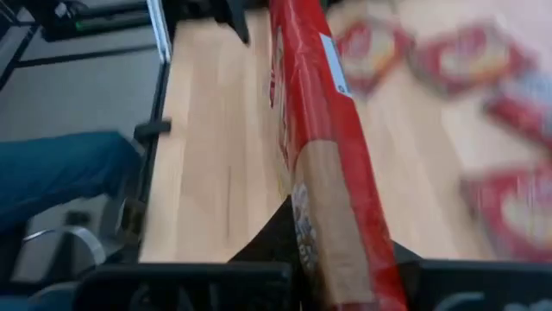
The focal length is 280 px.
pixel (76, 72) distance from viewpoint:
1805 mm.
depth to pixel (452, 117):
386 mm.
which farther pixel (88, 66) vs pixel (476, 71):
Pixel (88, 66).
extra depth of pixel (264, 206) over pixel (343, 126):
284 mm.
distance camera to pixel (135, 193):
372 mm.
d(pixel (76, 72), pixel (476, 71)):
2168 mm.
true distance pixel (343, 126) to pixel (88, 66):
2233 mm.
